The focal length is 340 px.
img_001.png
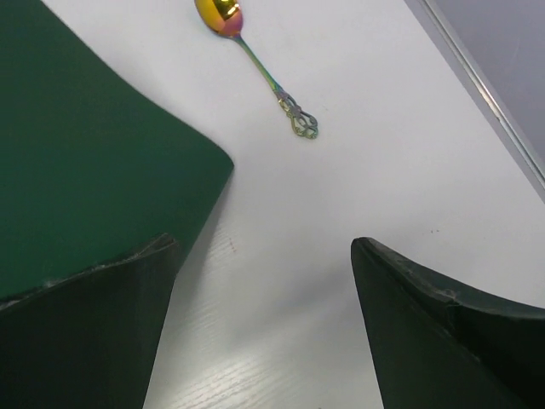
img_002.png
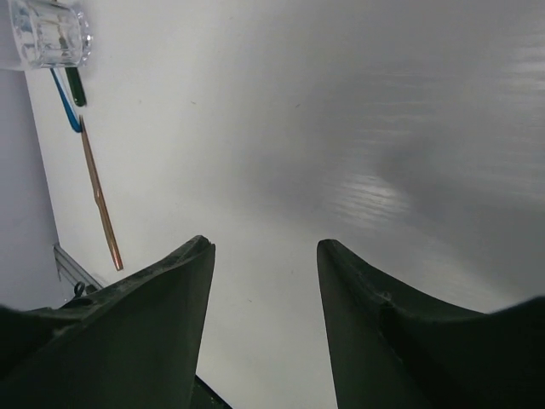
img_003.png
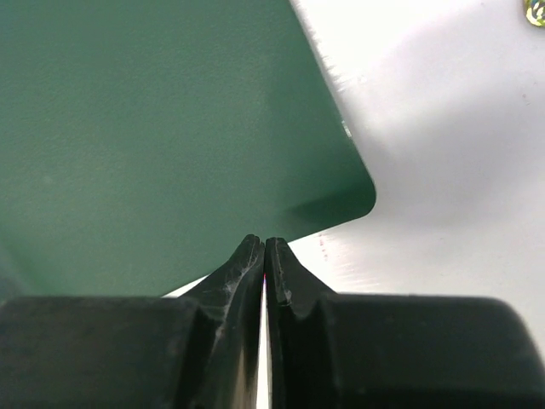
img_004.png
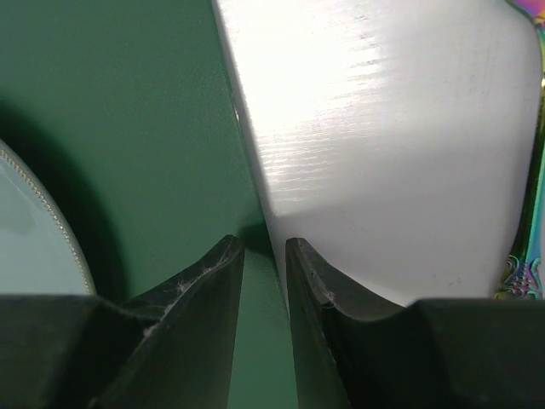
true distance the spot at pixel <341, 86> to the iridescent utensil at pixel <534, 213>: 8 centimetres
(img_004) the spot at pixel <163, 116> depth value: 15 centimetres
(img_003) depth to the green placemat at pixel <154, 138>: 18 centimetres
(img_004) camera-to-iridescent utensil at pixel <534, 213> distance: 11 centimetres
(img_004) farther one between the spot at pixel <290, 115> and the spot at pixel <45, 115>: The spot at pixel <45, 115>
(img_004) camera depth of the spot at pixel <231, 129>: 14 centimetres
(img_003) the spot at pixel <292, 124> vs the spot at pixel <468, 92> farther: The spot at pixel <292, 124>
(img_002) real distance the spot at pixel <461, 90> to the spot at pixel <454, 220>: 6 centimetres
